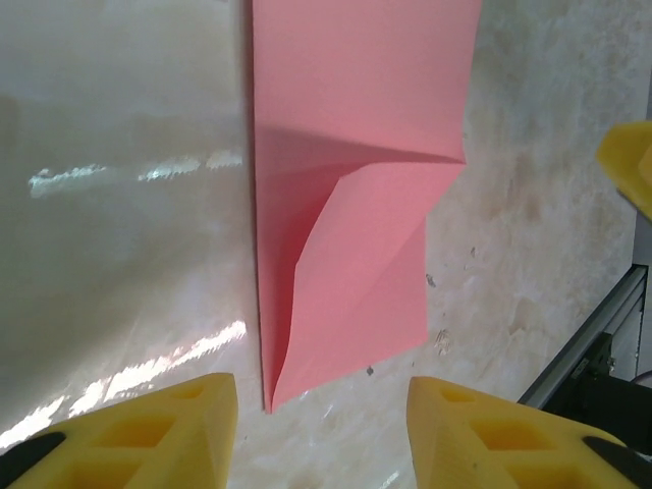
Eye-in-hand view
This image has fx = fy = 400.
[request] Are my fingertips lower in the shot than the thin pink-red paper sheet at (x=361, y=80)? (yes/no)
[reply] Yes.
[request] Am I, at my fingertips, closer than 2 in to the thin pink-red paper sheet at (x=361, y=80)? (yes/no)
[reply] No.
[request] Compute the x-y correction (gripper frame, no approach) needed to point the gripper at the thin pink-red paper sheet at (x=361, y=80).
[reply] Right: 0.6 in / up: 2.4 in.
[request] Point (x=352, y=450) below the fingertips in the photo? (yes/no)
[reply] Yes.
